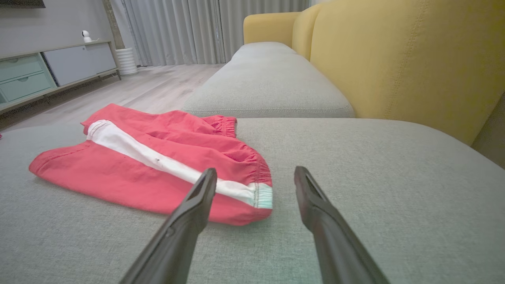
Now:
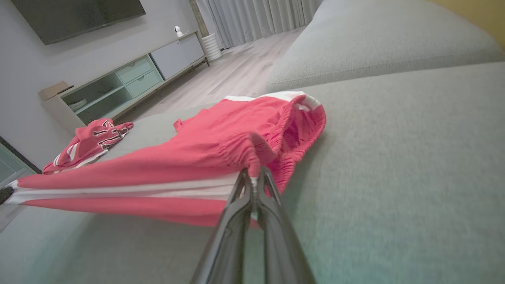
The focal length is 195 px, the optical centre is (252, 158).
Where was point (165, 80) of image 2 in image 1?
[58, 86]
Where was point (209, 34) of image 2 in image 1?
[125, 47]
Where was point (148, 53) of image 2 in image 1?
[40, 51]
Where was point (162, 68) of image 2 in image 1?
[56, 71]
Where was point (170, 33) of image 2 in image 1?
[74, 36]
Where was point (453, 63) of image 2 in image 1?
[323, 115]
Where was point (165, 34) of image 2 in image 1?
[68, 36]
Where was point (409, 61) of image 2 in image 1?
[295, 109]
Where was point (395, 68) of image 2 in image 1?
[286, 113]
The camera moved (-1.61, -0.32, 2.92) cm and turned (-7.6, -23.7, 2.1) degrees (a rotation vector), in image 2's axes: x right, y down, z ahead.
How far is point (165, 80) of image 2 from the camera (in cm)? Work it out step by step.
Same point in image 1: (58, 86)
Lens distortion: too large to triangulate
Depth ≈ 227.6 cm
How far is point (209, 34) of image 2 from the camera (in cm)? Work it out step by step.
Same point in image 1: (125, 47)
Lens distortion: small
With the camera's turn undone = (125, 47) rotated by (7.6, 23.7, -2.1) degrees = (211, 35)
Parallax in x = 211 - 209 = 2 px, too small to triangulate
Depth ≈ 309.5 cm
